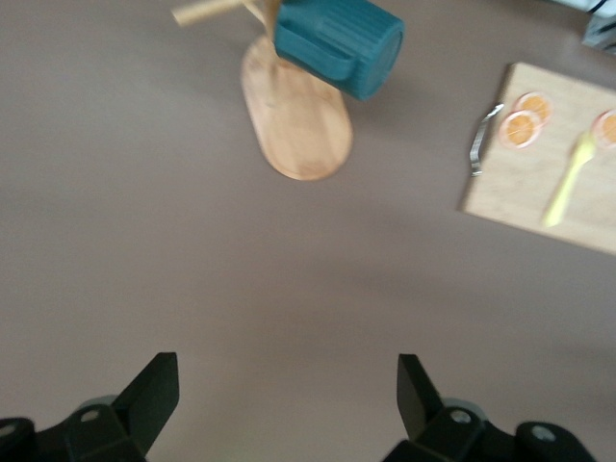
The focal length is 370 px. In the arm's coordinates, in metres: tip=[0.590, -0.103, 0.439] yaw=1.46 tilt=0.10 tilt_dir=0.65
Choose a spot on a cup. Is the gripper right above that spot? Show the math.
Cup: pixel (345, 40)
Where the gripper would land: (286, 231)
Error right in the image ~ 0.055 m
Error up in the image ~ 0.198 m
Image right, in the arm's axes = (cos(yaw), sin(yaw)) = (cos(1.46), sin(1.46)) = (0.111, 0.994)
Image up, in the arm's axes = (-sin(yaw), cos(yaw)) = (-0.994, 0.111)
Move = error right * image right + error up * image up = 0.055 * (0.111, 0.994) + 0.198 * (-0.994, 0.111) = (-0.191, 0.077) m
Goal = tip + move = (0.590, -0.103) + (-0.191, 0.077) = (0.399, -0.026) m
Length of the move = sqrt((-0.191)**2 + 0.077**2) = 0.206 m
Lined up (within 0.02 m)? 0.206 >= 0.02, so no
